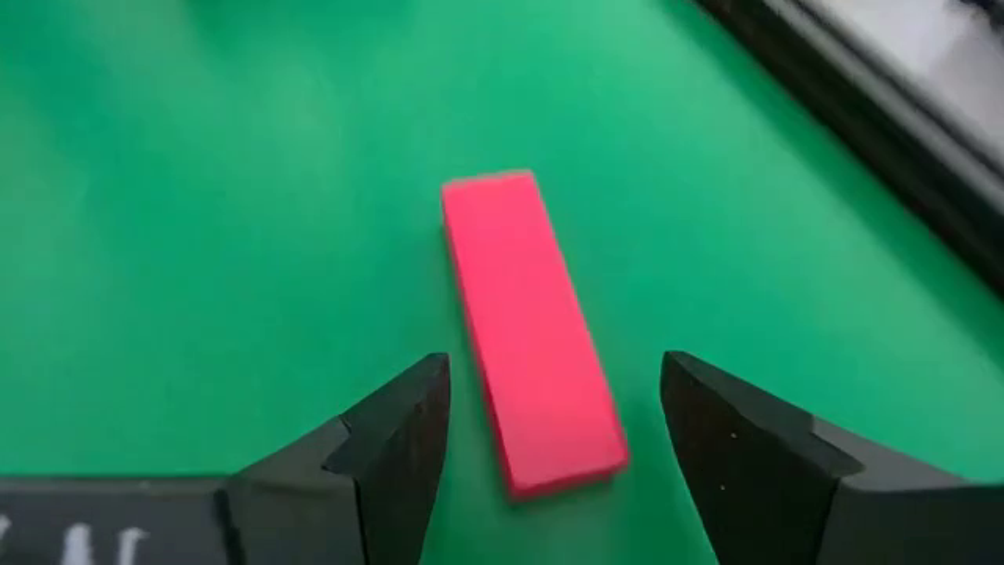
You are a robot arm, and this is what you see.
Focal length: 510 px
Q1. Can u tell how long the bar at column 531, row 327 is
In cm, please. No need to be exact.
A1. 8 cm

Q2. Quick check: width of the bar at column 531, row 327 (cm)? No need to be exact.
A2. 3 cm

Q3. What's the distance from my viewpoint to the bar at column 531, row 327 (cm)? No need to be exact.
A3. 12 cm

